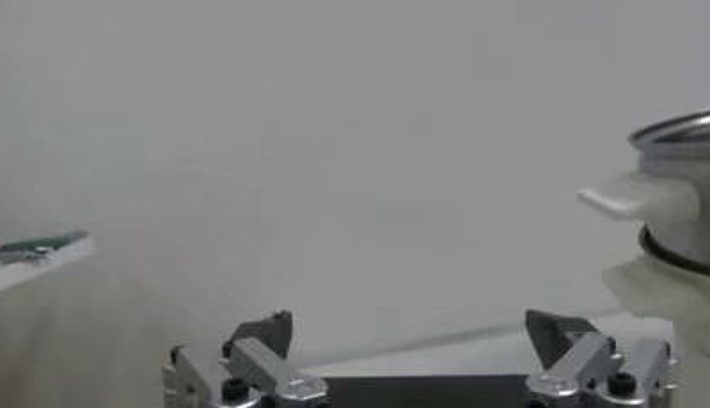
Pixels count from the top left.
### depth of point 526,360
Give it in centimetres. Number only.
59.0

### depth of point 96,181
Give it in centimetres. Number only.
72.5

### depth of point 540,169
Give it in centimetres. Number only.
64.4

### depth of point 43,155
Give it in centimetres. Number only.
73.1

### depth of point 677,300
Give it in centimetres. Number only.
33.0

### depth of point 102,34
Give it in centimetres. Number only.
69.8

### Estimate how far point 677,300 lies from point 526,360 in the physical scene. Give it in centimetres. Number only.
28.0

